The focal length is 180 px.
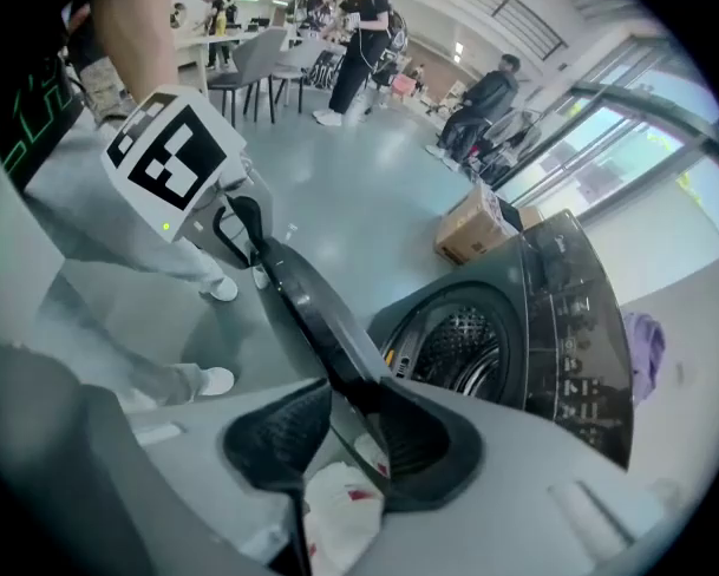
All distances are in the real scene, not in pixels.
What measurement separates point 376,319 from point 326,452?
66.8cm

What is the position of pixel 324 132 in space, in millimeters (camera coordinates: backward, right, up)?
(-1249, -301, 1350)

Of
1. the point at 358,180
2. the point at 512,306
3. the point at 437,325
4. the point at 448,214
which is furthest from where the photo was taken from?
the point at 448,214

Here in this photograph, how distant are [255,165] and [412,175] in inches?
50.20

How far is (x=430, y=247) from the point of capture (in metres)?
1.19

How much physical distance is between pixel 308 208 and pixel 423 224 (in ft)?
2.66

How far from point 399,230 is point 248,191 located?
42.99 inches

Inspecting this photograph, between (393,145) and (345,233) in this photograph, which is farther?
(393,145)

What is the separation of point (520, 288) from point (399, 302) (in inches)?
20.89

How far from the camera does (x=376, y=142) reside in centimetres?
144.4

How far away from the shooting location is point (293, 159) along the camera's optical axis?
1043 millimetres

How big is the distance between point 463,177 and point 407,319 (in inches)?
86.91

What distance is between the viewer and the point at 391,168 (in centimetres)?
135.9

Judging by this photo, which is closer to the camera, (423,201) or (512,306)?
(512,306)

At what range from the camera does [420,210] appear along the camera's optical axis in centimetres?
128.7

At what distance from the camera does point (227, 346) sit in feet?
2.03

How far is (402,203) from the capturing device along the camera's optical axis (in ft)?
4.07

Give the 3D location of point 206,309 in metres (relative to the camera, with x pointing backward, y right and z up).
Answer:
(-0.627, -0.665, -0.093)

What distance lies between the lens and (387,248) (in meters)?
1.06

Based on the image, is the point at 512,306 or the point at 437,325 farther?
the point at 437,325

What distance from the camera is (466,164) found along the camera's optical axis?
2.10 m

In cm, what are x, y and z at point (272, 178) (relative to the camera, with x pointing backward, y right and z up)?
(-94.1, -53.8, 68.1)

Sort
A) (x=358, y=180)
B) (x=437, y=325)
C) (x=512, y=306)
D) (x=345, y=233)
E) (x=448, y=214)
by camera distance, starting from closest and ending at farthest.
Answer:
(x=512, y=306) < (x=437, y=325) < (x=345, y=233) < (x=358, y=180) < (x=448, y=214)
